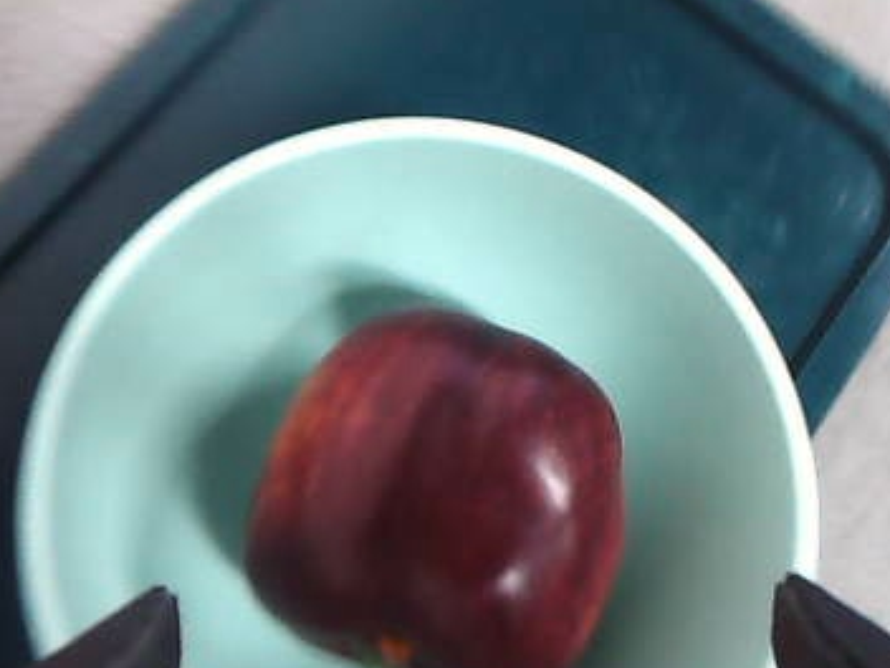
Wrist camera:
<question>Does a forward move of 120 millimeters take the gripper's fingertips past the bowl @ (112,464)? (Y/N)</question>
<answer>Y</answer>
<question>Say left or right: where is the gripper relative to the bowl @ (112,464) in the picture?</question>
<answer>right</answer>
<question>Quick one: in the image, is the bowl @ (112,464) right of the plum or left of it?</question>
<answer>left</answer>
